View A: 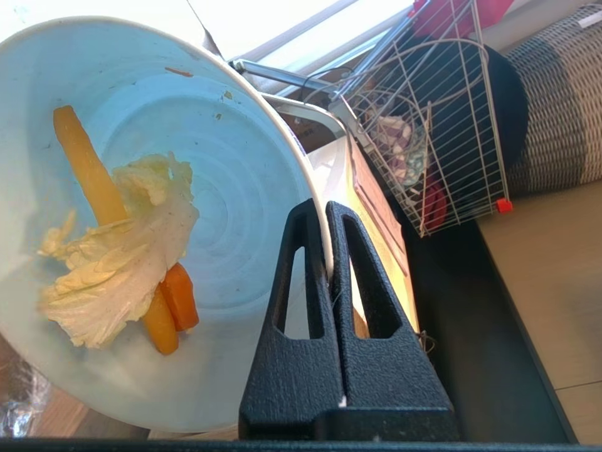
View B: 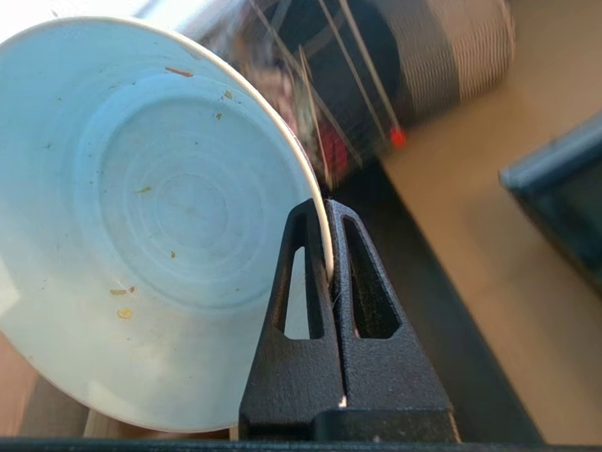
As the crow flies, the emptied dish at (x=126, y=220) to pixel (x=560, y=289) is 74 cm.
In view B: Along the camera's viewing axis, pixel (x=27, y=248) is 15 cm out.
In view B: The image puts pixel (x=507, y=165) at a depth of 88 cm.
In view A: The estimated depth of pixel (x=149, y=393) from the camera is 15 cm.
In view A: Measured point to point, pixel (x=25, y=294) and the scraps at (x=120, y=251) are 4 cm apart.
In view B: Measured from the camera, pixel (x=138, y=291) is 18 cm away.
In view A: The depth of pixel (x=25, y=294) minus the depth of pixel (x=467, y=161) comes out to -84 cm.
